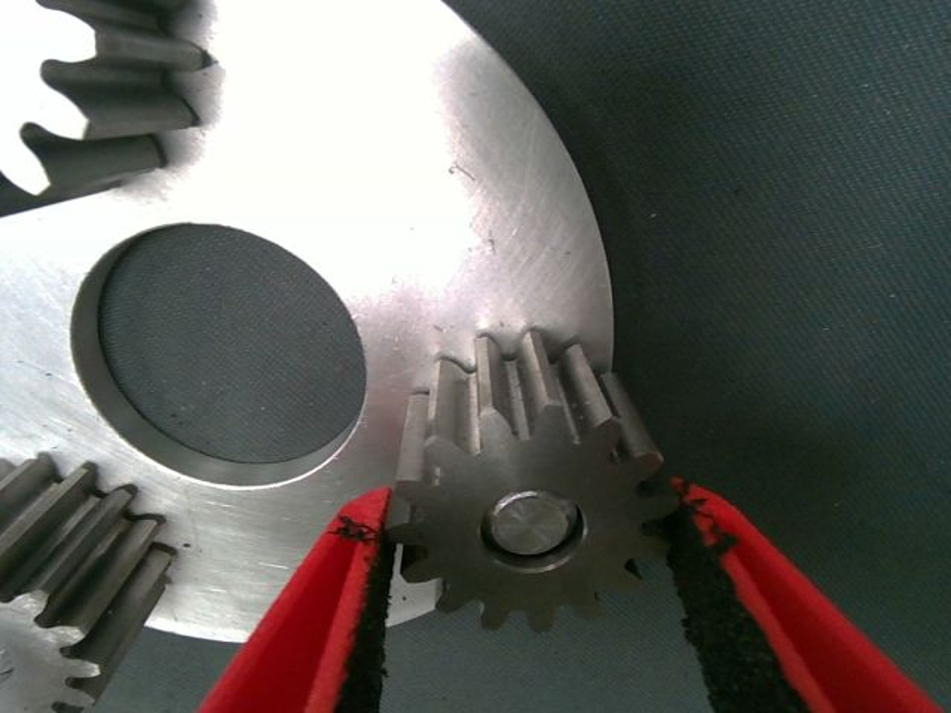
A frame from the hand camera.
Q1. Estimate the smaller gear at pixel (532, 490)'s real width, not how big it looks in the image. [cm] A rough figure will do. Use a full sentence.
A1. A grasp on the smaller gear at pixel (532, 490) requires a jaw opening of about 4cm.

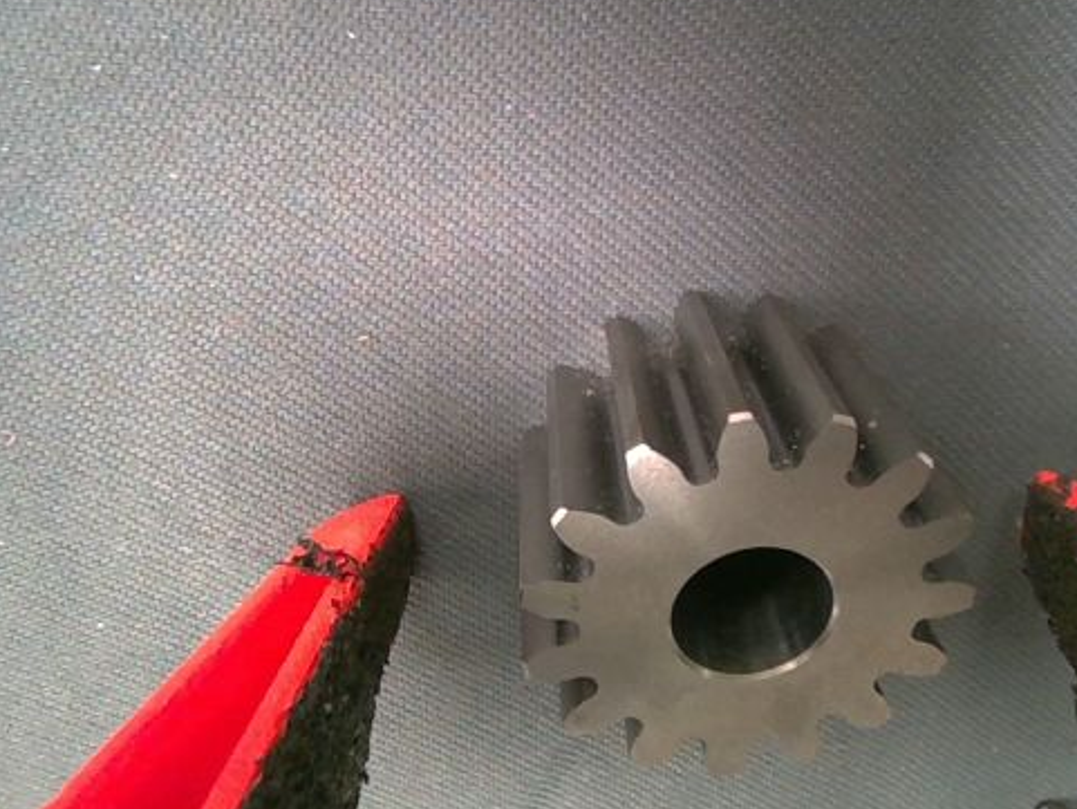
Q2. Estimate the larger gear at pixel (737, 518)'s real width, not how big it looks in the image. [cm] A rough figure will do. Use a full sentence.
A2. A grasp on the larger gear at pixel (737, 518) requires a jaw opening of about 4cm.

